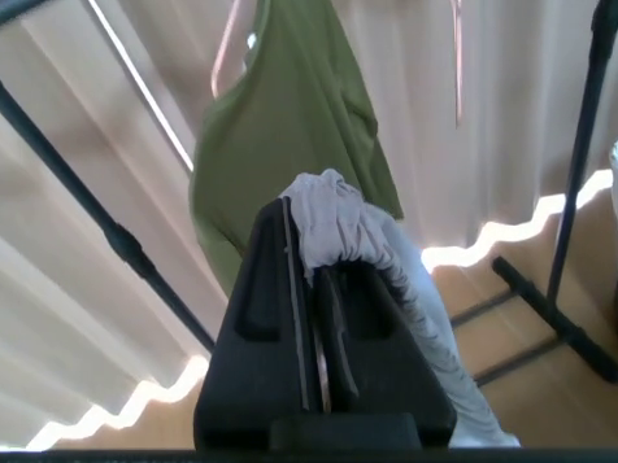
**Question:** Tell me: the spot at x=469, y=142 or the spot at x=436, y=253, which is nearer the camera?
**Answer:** the spot at x=469, y=142

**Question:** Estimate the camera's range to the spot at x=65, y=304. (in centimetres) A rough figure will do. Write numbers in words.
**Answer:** ninety-six centimetres

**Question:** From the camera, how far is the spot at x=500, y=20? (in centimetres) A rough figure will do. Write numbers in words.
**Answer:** eighty-nine centimetres

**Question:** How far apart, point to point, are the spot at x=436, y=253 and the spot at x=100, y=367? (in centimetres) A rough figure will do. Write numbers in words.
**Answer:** one hundred four centimetres

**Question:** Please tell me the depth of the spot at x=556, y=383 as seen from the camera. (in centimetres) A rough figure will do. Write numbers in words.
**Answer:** one hundred seven centimetres

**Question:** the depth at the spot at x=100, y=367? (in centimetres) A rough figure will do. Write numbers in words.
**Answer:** one hundred seventeen centimetres

